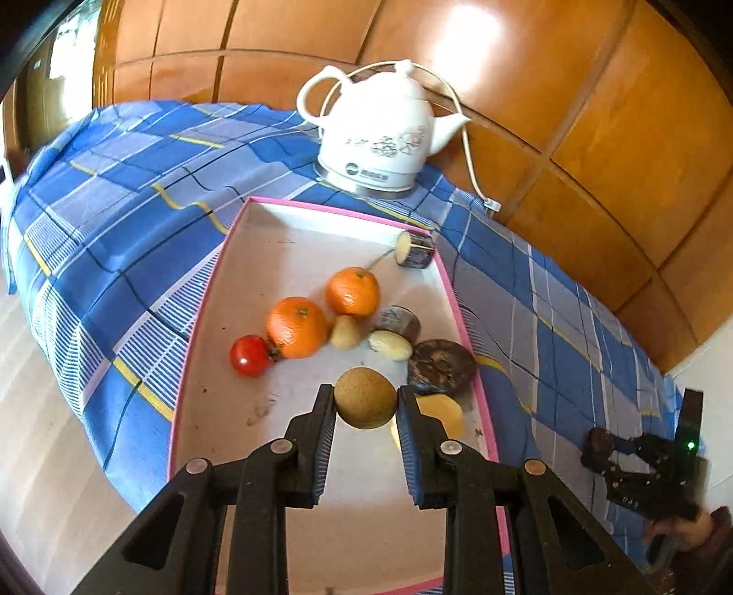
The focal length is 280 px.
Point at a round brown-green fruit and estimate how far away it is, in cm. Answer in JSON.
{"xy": [365, 397], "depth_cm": 10.5}
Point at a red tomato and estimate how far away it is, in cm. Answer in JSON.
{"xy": [250, 356], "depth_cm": 15.2}
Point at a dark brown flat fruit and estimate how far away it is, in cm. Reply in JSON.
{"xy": [441, 366], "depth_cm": 18.2}
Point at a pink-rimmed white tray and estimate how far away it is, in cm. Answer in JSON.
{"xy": [316, 212], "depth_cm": 25.0}
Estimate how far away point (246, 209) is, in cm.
22.6
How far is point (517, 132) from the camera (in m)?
0.356
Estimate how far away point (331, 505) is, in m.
0.134
